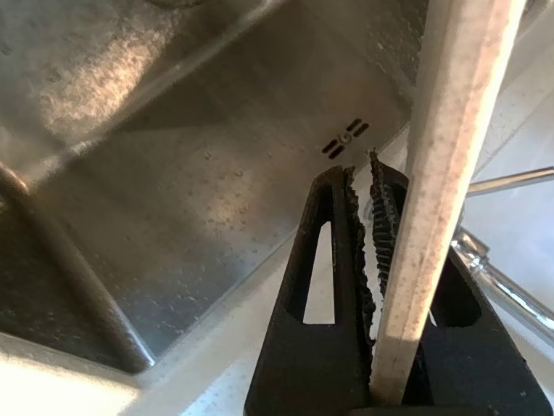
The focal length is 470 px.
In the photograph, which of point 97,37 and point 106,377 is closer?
point 106,377

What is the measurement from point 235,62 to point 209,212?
158 millimetres

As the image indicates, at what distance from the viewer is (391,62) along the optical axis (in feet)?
1.453

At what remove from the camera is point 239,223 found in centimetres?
39.5

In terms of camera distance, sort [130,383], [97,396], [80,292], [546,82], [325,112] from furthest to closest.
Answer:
[546,82] > [325,112] > [80,292] > [130,383] > [97,396]

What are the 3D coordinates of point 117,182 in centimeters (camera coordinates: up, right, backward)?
(2.3, -13.9, -42.1)

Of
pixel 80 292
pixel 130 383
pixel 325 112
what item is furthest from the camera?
pixel 325 112

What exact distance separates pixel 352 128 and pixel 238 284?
171mm

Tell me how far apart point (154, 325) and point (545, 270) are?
364mm

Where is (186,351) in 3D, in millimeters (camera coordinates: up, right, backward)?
(-107, -67, -357)

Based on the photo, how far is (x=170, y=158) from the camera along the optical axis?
0.425m

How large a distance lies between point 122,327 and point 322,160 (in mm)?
210

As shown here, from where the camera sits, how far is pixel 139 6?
393 mm

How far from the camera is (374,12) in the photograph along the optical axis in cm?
47.0

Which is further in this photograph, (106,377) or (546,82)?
(546,82)

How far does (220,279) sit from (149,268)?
0.193 feet

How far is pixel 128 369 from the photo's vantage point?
341 mm

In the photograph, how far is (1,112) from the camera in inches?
14.57

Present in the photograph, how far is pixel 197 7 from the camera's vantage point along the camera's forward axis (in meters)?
0.430

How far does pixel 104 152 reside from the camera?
433mm

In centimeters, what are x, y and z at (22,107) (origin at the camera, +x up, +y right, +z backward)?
(7.9, -19.8, -38.0)

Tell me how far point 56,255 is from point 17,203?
0.200 ft

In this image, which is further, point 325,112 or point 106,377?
point 325,112
